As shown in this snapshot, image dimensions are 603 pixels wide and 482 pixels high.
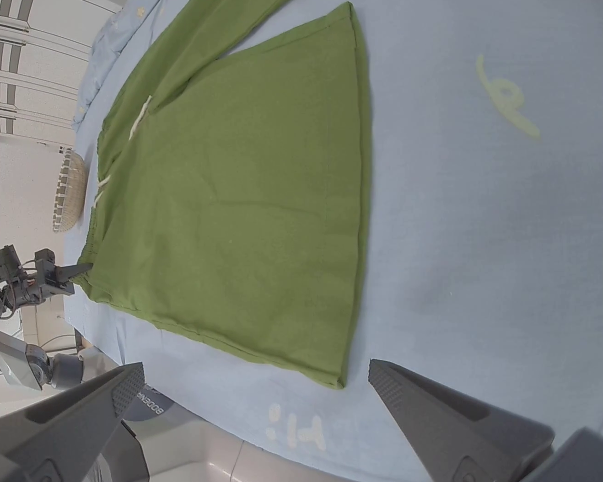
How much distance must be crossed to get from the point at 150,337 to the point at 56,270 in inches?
10.21

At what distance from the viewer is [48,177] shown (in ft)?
4.672

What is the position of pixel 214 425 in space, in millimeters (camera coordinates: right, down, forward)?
(-77, 181, 182)

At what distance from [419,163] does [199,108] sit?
21.5 centimetres

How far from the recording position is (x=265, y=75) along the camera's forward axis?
178 mm

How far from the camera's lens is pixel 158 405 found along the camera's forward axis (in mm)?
207

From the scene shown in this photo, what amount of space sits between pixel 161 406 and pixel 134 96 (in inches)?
17.43

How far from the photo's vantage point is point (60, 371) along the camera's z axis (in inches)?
11.07

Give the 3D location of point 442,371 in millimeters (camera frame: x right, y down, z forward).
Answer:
(75, 64, 106)

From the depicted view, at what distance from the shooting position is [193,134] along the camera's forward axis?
0.221m

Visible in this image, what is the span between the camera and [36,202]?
4.624 feet

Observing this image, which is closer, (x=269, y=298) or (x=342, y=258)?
(x=342, y=258)

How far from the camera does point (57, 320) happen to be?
5.923 feet

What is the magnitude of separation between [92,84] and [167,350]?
1072 millimetres

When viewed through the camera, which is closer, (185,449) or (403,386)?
(403,386)

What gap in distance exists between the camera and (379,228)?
13.0cm

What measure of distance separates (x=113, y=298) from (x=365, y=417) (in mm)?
369

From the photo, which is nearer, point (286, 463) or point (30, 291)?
point (286, 463)

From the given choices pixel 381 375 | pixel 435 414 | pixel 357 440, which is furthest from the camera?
pixel 357 440

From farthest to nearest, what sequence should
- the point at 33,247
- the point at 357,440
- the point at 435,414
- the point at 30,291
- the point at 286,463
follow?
the point at 33,247
the point at 30,291
the point at 286,463
the point at 357,440
the point at 435,414

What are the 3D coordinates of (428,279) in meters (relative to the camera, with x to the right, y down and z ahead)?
(0.065, 0.019, 0.116)

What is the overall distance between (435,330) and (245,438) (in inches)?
6.87

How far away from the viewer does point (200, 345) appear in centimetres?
19.7
